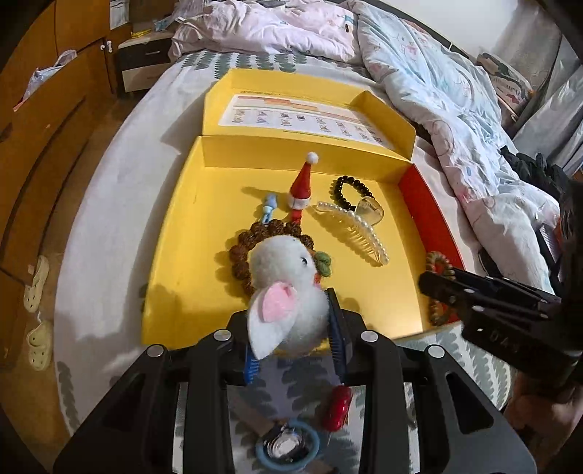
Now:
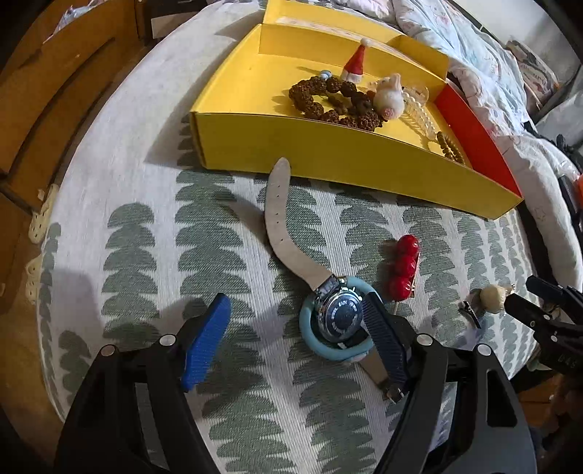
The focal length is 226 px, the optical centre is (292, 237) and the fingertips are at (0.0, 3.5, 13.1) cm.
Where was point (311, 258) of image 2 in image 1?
[259, 413]
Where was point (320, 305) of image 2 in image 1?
[267, 443]
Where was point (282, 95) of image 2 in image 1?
[225, 250]
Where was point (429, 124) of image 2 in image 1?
[381, 250]
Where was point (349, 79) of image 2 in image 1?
[296, 205]
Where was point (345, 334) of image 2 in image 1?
[289, 455]
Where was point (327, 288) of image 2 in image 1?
[271, 434]
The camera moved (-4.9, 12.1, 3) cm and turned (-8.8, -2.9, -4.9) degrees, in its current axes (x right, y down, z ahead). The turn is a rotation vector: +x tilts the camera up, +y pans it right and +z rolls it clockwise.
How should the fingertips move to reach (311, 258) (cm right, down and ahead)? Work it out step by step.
Match in image 1: (259, 413)
Lens distortion: too large to triangulate
Estimated depth ≈ 16.1 cm
Right of the camera = (x − centre x) × depth ÷ focal length = (311 − 292) × 16.1 ÷ 226 = 1.4 cm
Down from the camera = (y − centre y) × depth ÷ focal length = (258 − 237) × 16.1 ÷ 226 = 1.5 cm
From the fingertips = (right, down, depth) − fingertips = (1.4, 1.5, 16.1) − (0.0, 3.5, 13.1) = (1.4, -2.0, 3.0) cm
Between the fingers? no
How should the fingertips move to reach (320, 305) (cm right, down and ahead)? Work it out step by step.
Match in image 1: (267, 443)
Lens distortion: too large to triangulate
Estimated depth ≈ 14.0 cm
Right of the camera = (x − centre x) × depth ÷ focal length = (320 − 292) × 14.0 ÷ 226 = 1.7 cm
Down from the camera = (y − centre y) × depth ÷ focal length = (305 − 237) × 14.0 ÷ 226 = 4.2 cm
From the fingertips = (right, down, depth) − fingertips = (1.7, 4.2, 14.0) − (0.0, 3.5, 13.1) = (1.7, 0.7, 0.9) cm
Between the fingers? maybe
